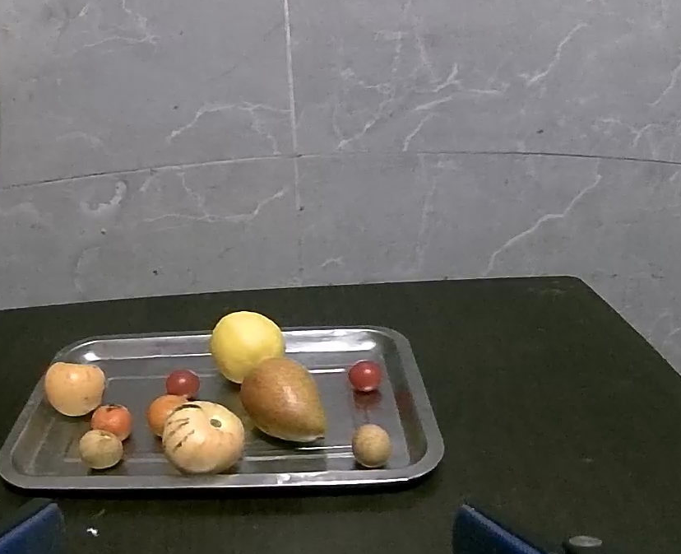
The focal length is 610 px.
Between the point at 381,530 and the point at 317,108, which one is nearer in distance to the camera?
the point at 381,530

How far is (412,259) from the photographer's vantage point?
2.217 ft

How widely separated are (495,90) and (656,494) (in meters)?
0.423

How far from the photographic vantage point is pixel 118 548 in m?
0.320

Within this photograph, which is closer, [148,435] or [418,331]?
[148,435]

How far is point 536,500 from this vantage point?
366mm

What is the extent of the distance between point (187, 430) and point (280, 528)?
86 millimetres

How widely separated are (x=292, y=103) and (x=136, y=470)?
0.387 meters

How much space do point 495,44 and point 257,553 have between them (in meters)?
0.527

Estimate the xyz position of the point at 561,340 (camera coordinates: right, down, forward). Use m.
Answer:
(0.217, 0.056, 0.561)

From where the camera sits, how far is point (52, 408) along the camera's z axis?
44.4 cm

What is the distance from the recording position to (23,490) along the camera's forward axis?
351 mm

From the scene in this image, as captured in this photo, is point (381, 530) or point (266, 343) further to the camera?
point (266, 343)

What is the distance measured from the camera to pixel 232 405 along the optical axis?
463mm

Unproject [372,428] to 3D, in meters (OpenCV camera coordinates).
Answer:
(0.022, 0.100, 0.393)

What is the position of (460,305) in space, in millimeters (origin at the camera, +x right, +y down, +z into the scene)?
(127, 28, 630)

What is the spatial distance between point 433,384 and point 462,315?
0.135 meters

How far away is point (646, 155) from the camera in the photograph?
640 mm

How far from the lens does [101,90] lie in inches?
22.46

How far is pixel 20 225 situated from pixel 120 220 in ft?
0.394

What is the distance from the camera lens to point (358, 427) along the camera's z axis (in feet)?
1.435

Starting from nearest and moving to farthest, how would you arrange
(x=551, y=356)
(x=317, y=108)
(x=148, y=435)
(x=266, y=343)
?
(x=148, y=435), (x=266, y=343), (x=551, y=356), (x=317, y=108)

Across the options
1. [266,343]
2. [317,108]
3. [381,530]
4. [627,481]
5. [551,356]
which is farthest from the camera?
[317,108]
